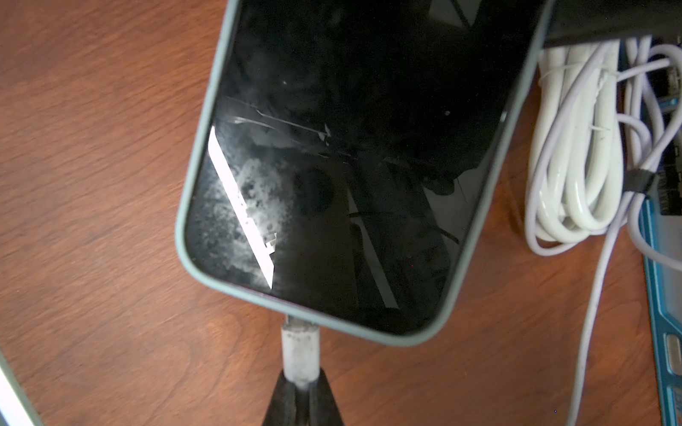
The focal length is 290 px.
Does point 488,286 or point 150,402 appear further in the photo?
point 488,286

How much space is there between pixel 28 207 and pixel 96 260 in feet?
0.116

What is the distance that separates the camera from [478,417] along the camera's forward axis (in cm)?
17.7

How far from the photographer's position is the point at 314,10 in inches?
2.86

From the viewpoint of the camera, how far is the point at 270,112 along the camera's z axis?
0.073m

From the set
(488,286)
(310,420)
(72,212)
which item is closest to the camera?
(310,420)

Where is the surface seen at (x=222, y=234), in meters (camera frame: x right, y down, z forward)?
(-0.031, 0.005, 0.072)

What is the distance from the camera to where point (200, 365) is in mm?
133

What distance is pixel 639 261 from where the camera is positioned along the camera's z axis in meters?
0.213

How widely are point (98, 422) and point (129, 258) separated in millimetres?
75

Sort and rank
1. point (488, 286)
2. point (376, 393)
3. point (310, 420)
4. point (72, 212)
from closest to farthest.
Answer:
point (310, 420) → point (72, 212) → point (376, 393) → point (488, 286)

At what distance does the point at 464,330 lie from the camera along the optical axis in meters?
0.175

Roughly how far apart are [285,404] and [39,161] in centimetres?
14.5

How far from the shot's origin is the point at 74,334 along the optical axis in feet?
0.385

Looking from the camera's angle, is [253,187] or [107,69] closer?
[253,187]

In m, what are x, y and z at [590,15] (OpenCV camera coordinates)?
(0.052, -0.039, 0.069)

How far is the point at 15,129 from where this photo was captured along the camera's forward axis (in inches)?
4.40

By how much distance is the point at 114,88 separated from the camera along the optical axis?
4.86 inches

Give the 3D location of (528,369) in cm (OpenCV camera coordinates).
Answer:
(11.4, 9.1, 18.8)

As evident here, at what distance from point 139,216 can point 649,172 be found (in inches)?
11.10

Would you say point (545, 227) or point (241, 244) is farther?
point (545, 227)

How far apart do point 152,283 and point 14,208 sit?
2.58 inches

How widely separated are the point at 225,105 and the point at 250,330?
10.8 centimetres
